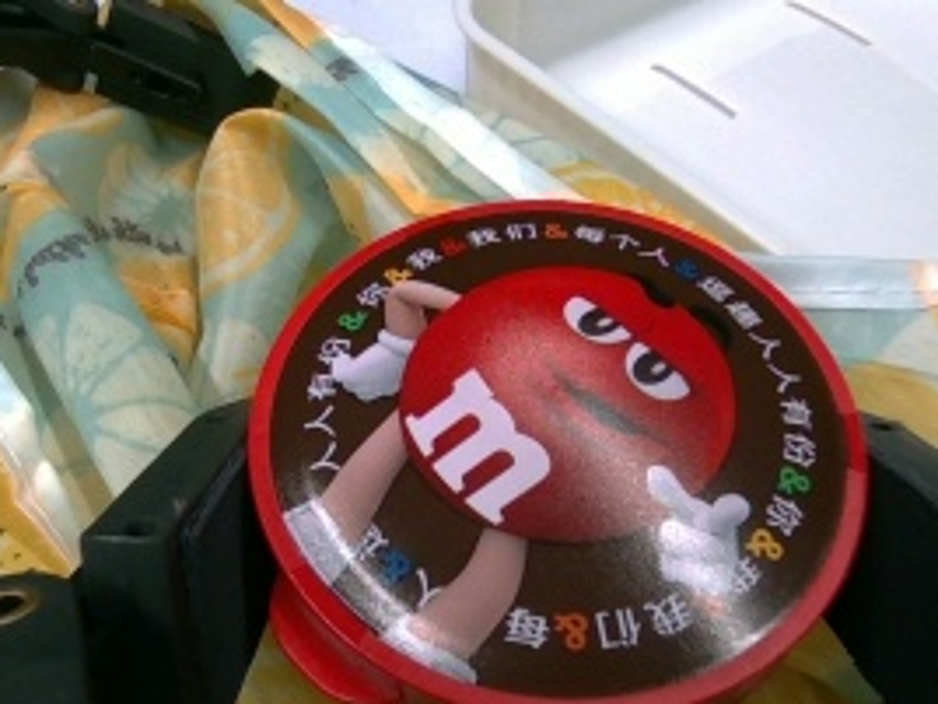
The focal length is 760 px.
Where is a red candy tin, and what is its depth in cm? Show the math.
Pixel: (554, 464)
Edges: (253, 483), (862, 483)
Span in the image = 862 - 253 = 609 px
Physical span ≈ 6.2 cm
Depth = focal length × physical span / span in the image = 760 × 6.2 / 609 = 7.7 cm
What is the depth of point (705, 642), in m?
0.070
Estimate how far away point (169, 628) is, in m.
0.069
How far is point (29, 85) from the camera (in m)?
0.170
